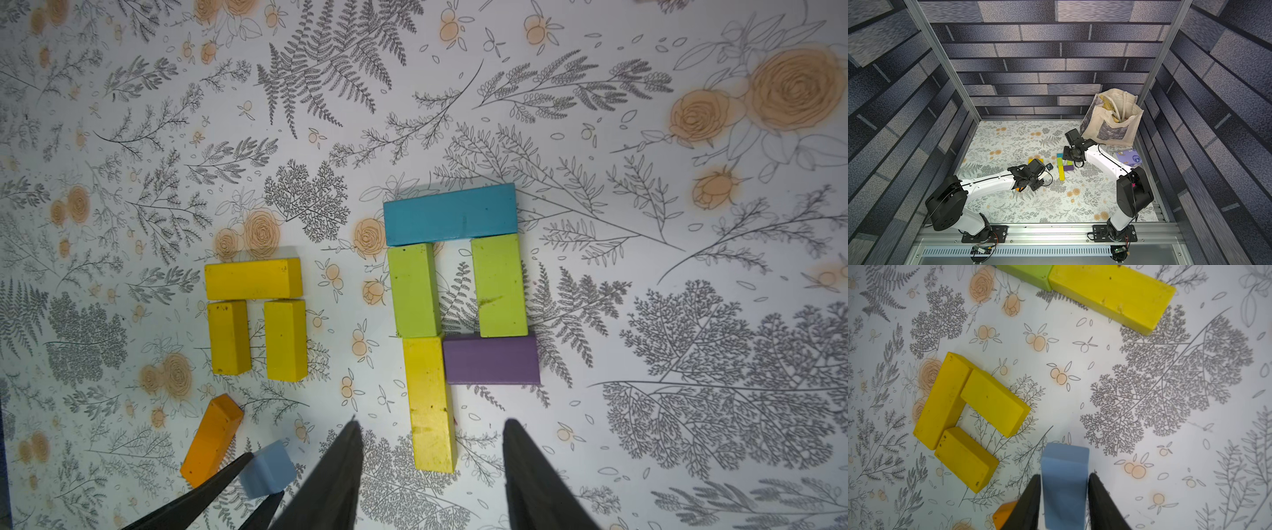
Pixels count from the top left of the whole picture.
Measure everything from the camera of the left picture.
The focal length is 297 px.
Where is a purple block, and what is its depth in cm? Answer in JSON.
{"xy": [491, 359], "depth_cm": 19.1}
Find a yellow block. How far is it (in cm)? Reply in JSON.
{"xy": [432, 404], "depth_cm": 20.5}
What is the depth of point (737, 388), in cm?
16.5
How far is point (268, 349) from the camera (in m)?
0.246
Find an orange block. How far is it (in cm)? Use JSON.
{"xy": [212, 438], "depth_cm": 26.9}
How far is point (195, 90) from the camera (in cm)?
27.3
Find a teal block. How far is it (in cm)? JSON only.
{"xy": [449, 214], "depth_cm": 19.4}
